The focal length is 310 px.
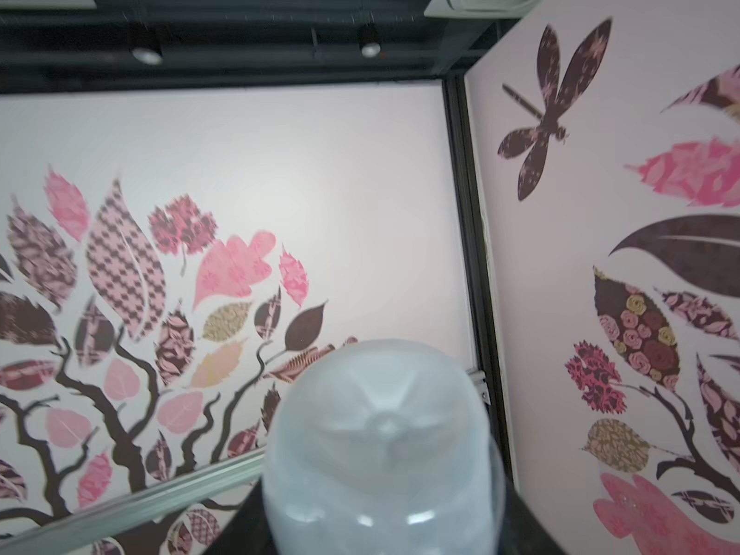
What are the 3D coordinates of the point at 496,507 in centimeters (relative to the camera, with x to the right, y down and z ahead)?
(2.5, 4.3, 6.3)

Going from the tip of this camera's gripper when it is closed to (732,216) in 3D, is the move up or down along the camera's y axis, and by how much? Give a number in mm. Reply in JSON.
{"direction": "up", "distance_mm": 92}

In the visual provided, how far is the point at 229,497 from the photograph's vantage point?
52.8cm

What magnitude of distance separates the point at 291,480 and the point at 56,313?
534 millimetres

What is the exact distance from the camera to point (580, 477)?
0.458 m

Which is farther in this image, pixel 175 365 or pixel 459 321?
pixel 459 321

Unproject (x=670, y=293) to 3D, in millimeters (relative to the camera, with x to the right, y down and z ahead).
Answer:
(293, 14, 293)

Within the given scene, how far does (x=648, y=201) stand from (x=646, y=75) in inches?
4.29

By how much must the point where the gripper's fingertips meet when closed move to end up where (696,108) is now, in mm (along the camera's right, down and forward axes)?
(272, -178, 149)

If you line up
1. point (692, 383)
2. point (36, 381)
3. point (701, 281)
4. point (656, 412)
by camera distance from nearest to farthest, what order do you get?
1. point (701, 281)
2. point (692, 383)
3. point (656, 412)
4. point (36, 381)

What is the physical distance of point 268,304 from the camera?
1.654ft

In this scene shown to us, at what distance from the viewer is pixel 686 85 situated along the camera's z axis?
248 mm

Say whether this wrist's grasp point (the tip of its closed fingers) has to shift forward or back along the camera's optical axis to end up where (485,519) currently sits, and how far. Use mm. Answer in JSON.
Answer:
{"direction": "back", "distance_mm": 31}

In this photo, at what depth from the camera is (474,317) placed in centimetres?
59.3

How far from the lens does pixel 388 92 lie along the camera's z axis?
1.716 ft

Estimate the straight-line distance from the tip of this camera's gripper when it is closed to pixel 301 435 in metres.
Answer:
0.023

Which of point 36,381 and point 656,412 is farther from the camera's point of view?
point 36,381

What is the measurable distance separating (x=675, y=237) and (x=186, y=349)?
24.03 inches

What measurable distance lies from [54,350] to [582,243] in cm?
70.1

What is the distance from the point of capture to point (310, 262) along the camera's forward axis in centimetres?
51.4

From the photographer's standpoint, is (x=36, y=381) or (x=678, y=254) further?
(x=36, y=381)

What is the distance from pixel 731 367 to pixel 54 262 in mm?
752

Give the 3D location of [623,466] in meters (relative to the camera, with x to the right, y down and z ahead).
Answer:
(0.313, 0.218, 0.384)

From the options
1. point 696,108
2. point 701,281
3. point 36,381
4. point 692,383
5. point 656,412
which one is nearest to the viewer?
point 696,108

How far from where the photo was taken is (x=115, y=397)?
1.518 feet

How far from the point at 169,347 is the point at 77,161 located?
0.866 ft

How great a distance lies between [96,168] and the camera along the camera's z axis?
0.426 metres
